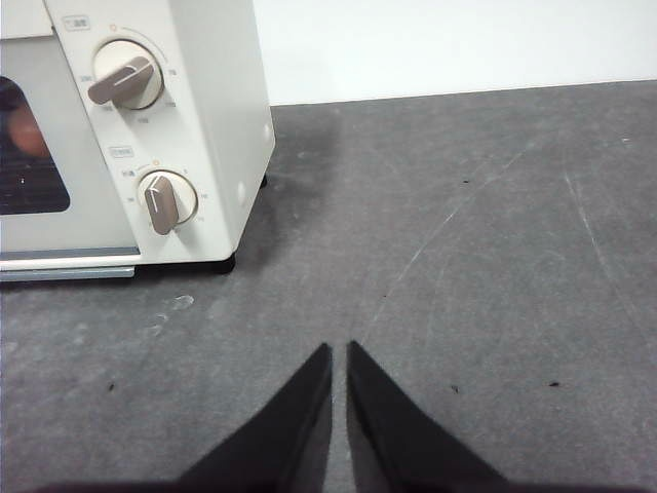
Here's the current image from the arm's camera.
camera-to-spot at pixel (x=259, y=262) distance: 35.9 cm
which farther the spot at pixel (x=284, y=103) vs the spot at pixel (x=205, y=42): The spot at pixel (x=284, y=103)
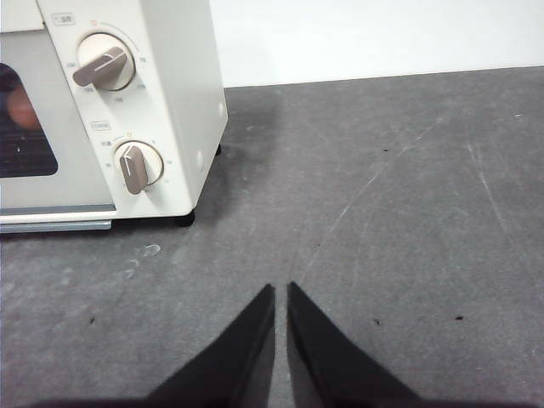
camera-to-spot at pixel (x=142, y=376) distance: 22.9 cm
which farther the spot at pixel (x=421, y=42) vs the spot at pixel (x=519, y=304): The spot at pixel (x=421, y=42)
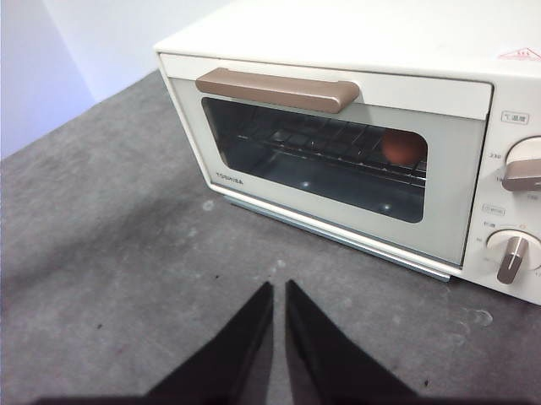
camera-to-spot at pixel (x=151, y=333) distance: 35.8 cm
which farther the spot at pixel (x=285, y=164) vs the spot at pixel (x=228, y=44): The spot at pixel (x=285, y=164)
